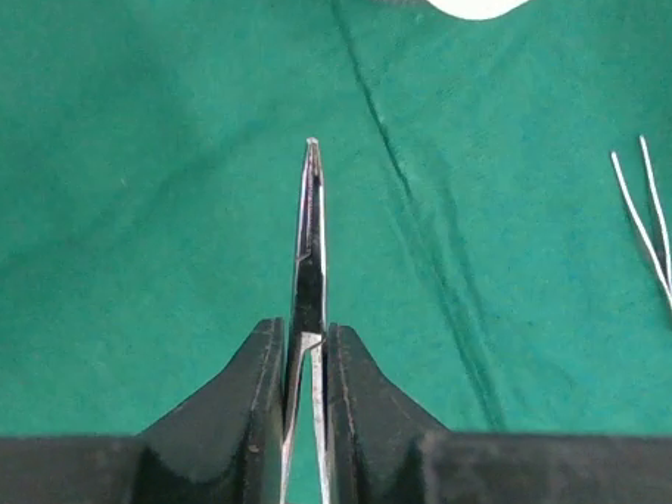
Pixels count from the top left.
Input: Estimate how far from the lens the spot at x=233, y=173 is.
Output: 24 cm
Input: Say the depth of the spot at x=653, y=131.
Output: 29 cm
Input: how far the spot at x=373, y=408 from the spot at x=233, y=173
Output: 16 cm
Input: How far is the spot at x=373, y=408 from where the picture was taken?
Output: 9 cm
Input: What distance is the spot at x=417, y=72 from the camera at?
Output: 25 cm
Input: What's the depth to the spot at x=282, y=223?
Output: 25 cm
